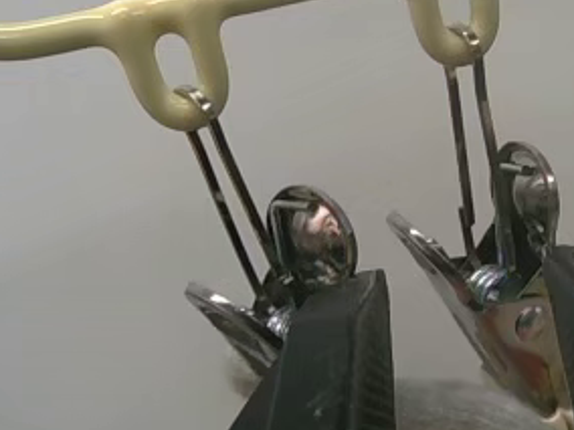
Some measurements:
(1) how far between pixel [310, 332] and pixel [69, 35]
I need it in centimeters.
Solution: I get 7.2 cm.
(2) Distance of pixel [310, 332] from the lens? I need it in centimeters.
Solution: I'd estimate 8.4 cm.
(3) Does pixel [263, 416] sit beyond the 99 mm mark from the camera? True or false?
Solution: false
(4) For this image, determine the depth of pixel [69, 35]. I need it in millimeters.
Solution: 132 mm.
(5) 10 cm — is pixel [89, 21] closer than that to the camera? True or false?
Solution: false
